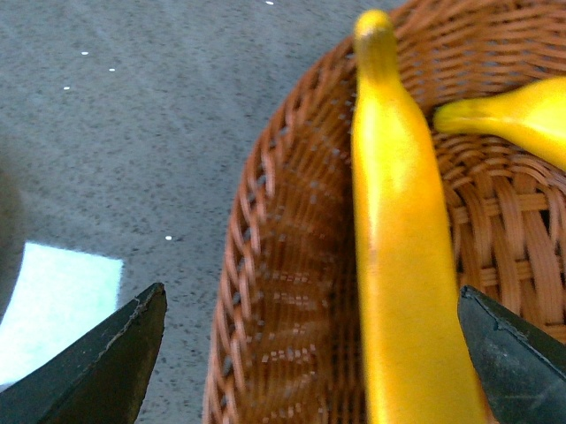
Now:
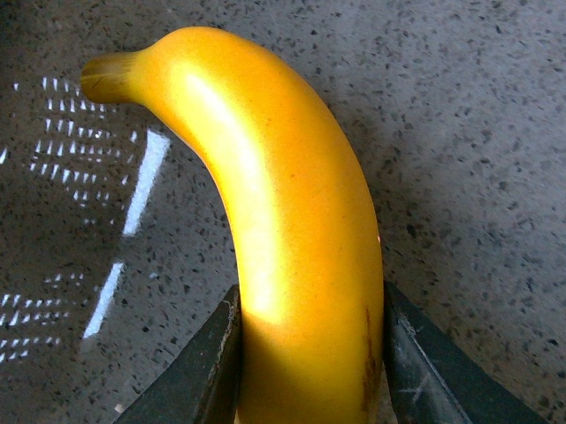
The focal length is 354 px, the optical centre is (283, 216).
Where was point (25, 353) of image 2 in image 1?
out of view
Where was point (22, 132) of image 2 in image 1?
out of view
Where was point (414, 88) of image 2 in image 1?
out of view
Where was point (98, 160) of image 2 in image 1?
out of view
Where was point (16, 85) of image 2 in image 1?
out of view
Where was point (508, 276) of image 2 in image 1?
[32, 225]
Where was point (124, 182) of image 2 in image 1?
out of view
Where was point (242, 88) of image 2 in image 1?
out of view
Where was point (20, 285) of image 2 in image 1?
out of view
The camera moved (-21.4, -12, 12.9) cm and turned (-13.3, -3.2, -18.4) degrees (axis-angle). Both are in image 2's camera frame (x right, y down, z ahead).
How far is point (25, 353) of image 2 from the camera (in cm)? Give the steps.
In image 1: out of view, so can't triangulate
Depth ~ 13.1 cm
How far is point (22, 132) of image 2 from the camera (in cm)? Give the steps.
In image 1: out of view, so can't triangulate
Depth ~ 14.1 cm
